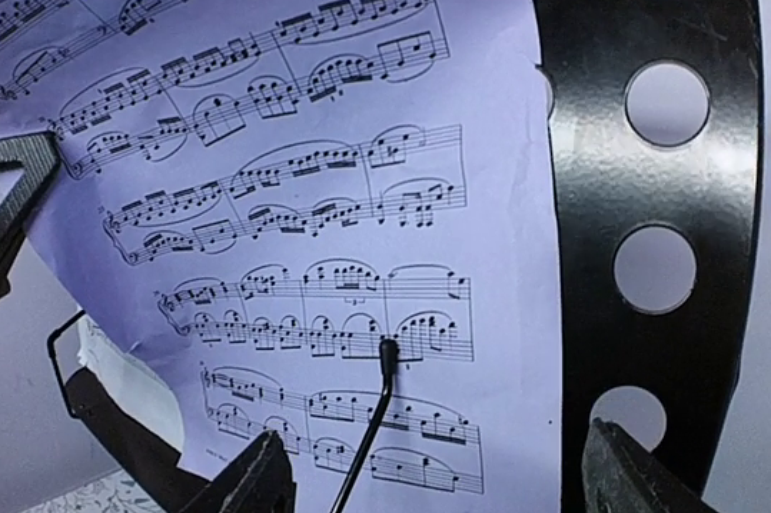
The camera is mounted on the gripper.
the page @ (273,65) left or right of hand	left
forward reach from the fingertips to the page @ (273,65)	3.8 inches
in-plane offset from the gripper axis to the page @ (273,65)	left 2.1 inches; up 2.5 inches
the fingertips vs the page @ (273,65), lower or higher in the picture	lower
